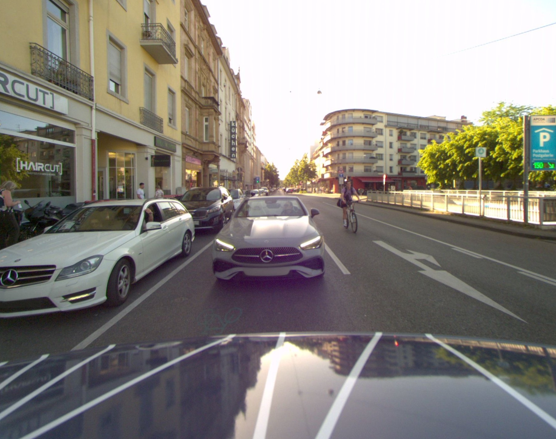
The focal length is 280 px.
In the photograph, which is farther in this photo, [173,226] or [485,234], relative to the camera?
[485,234]

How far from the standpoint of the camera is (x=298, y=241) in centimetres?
457

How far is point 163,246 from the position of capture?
553 cm

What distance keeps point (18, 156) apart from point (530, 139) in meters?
19.2

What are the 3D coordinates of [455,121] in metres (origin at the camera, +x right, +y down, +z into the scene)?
(45.80, -25.30, 70.16)

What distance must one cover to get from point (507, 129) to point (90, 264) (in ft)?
109

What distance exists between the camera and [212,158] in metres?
23.4

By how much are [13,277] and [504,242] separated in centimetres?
1123

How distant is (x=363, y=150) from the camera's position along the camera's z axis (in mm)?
59803

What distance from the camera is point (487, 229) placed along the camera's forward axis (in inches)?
417

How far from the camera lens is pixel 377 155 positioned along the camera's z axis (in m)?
61.9

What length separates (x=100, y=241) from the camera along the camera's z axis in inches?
173

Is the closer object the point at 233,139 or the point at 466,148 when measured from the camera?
the point at 466,148

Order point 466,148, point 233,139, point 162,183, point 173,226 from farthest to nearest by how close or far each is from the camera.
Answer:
point 233,139
point 466,148
point 162,183
point 173,226

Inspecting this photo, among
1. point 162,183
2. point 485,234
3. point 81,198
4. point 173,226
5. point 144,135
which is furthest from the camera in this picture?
point 162,183

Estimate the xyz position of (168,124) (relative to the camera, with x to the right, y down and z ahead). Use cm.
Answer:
(-648, -564, 1636)

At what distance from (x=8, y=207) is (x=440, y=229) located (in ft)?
43.0

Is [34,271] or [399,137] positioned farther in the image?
[399,137]

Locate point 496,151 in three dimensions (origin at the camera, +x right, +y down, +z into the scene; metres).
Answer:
(19.82, -6.22, 24.94)

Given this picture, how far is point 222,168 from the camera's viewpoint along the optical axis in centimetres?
3175

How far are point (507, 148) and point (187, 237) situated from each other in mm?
27935

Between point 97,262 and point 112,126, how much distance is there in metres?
9.38

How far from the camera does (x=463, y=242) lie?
846 cm
